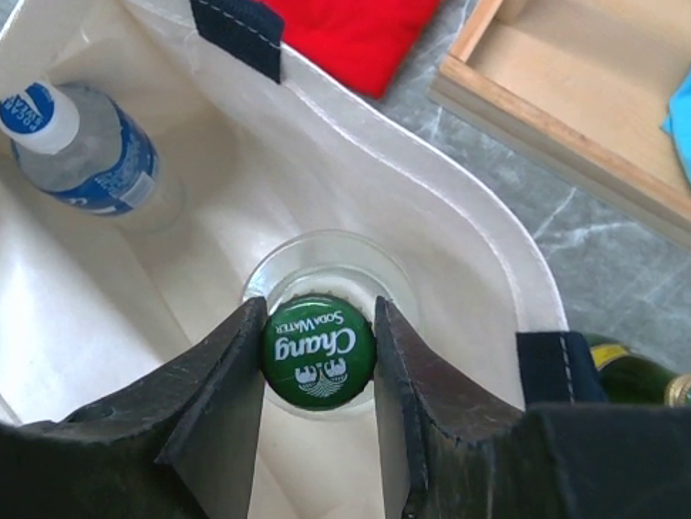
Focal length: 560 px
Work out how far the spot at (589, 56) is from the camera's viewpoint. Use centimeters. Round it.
49 centimeters
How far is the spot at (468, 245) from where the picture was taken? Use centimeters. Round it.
24 centimeters
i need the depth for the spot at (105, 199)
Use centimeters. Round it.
32 centimeters
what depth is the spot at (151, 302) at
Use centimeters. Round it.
43 centimeters
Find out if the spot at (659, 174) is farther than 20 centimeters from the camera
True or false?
true
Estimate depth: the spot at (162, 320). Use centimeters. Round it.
43 centimeters
